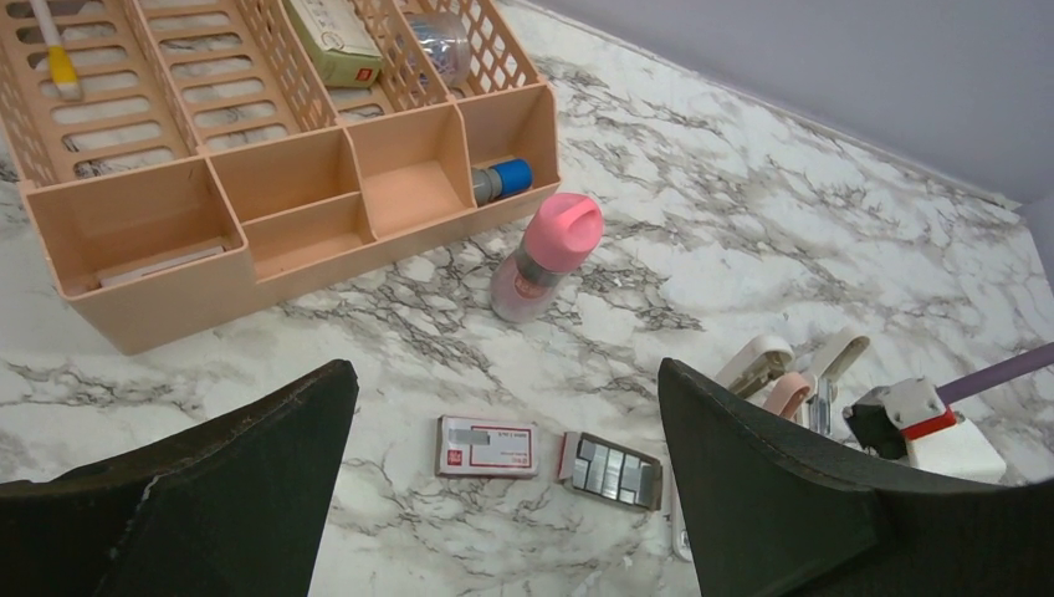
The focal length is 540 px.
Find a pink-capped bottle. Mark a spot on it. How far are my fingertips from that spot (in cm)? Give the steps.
Where the fingertips would meet: at (505, 373), depth ≈ 14.9 cm
Pink-capped bottle: at (564, 229), depth ≈ 31.2 cm
Forward = object depth - fingertip depth = 31.2 - 14.9 = 16.3 cm
Right of the fingertips ≈ 2.6 cm
Down from the fingertips ≈ -6.2 cm
Total distance = sqrt(forward^2 + right^2 + down^2) = sqrt(16.3^2 + 2.6^2 + (-6.2)^2) = 17.6 cm
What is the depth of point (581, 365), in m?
0.43
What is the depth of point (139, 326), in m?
0.30
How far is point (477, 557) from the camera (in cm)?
34.8
